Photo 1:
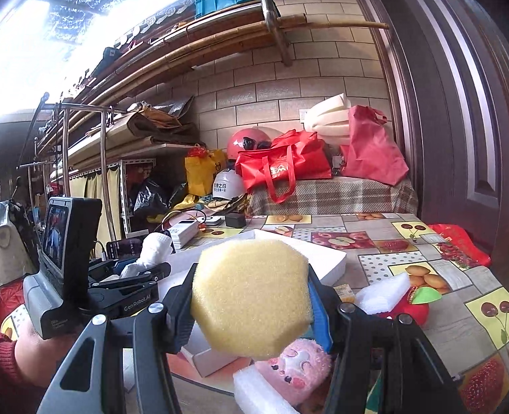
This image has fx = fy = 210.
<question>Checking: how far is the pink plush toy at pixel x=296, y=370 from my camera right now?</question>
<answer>Approximately 12.9 cm</answer>
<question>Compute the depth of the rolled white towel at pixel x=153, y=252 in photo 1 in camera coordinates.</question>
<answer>Approximately 22.9 cm</answer>
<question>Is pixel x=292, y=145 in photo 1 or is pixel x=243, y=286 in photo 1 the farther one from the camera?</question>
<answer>Pixel x=292, y=145 in photo 1</answer>
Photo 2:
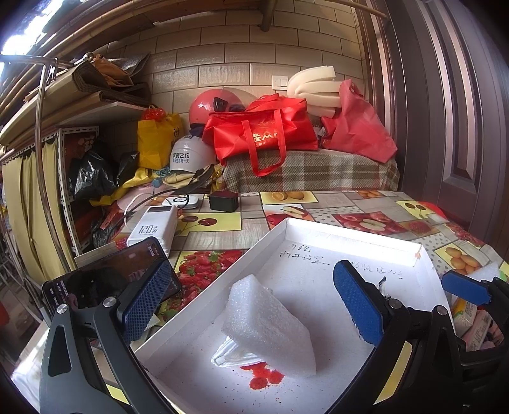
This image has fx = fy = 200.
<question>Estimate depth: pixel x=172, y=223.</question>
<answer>Approximately 34.8 cm</answer>
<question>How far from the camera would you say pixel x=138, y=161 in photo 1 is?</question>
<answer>Approximately 113.5 cm</answer>
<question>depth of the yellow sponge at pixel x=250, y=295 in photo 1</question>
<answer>Approximately 8.5 cm</answer>
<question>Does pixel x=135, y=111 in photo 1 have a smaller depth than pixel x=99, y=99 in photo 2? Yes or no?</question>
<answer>No</answer>
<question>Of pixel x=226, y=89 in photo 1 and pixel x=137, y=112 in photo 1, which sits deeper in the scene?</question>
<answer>Pixel x=226, y=89 in photo 1</answer>
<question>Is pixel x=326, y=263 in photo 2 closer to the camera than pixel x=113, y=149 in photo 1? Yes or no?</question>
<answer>Yes</answer>
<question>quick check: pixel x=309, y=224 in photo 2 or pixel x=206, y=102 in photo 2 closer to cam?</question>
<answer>Pixel x=309, y=224 in photo 2</answer>
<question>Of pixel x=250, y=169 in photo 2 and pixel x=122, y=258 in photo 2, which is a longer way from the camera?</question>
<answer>Pixel x=250, y=169 in photo 2</answer>
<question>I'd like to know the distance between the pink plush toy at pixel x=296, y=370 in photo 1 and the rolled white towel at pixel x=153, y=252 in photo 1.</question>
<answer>Approximately 20.4 cm</answer>
